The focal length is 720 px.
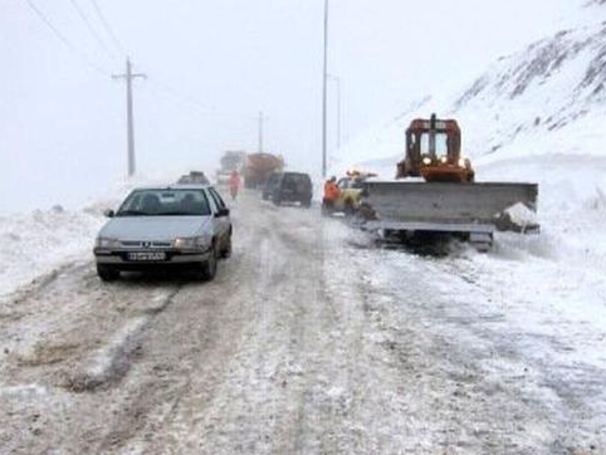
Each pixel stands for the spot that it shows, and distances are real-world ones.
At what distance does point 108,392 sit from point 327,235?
43.5 feet

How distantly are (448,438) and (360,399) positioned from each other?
994 millimetres

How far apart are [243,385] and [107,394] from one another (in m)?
1.12

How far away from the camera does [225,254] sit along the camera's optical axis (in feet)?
45.4

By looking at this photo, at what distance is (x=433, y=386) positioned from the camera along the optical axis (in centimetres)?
618

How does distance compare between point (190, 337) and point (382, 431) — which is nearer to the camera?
point (382, 431)

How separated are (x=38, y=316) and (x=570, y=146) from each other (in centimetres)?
1993

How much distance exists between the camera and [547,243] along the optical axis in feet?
49.9

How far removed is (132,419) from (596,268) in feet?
30.6

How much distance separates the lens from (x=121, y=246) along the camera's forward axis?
1106 centimetres

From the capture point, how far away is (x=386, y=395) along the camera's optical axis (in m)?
5.94

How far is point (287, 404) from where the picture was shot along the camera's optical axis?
5739 mm

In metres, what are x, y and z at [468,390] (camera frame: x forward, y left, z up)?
(6.08, -1.41, -1.38)

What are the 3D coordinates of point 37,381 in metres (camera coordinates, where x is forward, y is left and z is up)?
(6.35, 2.31, -1.34)

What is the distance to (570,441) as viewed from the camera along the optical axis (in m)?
4.96

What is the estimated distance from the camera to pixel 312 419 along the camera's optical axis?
5.41 m

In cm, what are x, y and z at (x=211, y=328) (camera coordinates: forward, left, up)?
(834, 105, -117)

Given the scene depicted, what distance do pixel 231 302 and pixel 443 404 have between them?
4631mm

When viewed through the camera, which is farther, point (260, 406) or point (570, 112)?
point (570, 112)

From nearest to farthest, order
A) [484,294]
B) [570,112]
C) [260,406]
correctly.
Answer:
[260,406] < [484,294] < [570,112]

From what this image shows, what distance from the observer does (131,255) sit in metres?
11.0

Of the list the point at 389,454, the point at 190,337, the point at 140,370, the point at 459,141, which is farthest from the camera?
the point at 459,141
